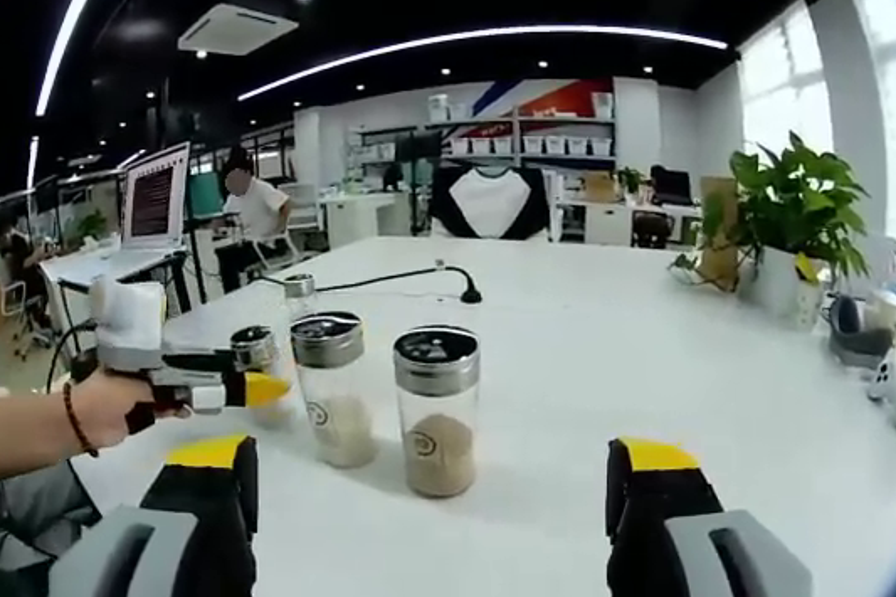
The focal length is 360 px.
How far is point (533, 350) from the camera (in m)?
0.437
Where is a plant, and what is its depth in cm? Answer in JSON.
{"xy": [631, 179], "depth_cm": 267.6}
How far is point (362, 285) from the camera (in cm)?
74.1
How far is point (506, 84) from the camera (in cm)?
476.6
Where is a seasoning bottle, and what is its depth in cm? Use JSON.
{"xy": [437, 359], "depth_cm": 19.7}
